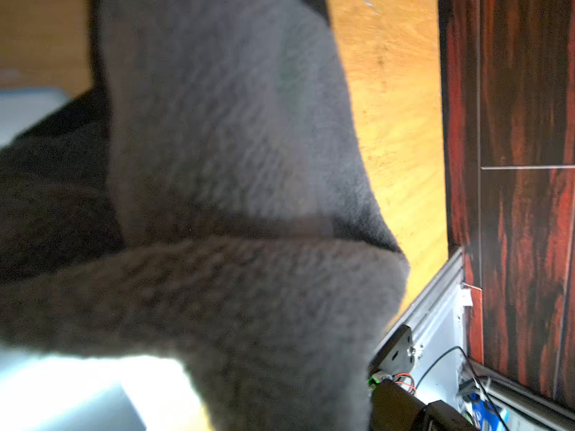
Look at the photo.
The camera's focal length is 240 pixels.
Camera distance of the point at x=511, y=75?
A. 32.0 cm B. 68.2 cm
A. 32.0 cm
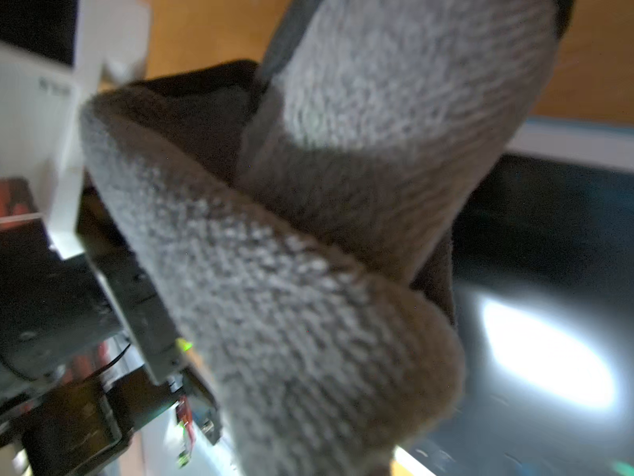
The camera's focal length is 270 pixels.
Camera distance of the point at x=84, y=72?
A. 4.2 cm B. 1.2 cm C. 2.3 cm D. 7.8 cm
D. 7.8 cm
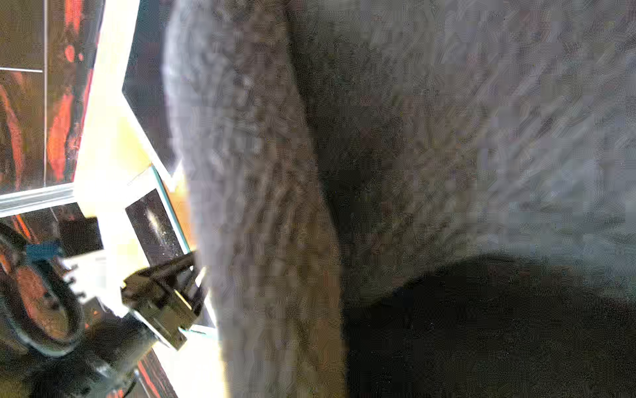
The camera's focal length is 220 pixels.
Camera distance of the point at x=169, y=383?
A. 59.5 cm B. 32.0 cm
A. 59.5 cm
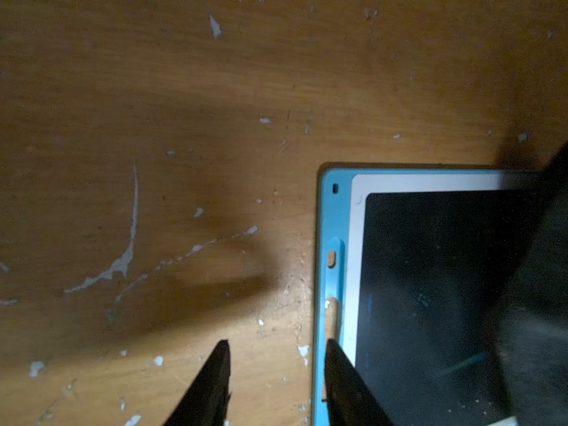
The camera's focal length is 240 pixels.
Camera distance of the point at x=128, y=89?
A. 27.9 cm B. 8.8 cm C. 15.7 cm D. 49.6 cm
B. 8.8 cm
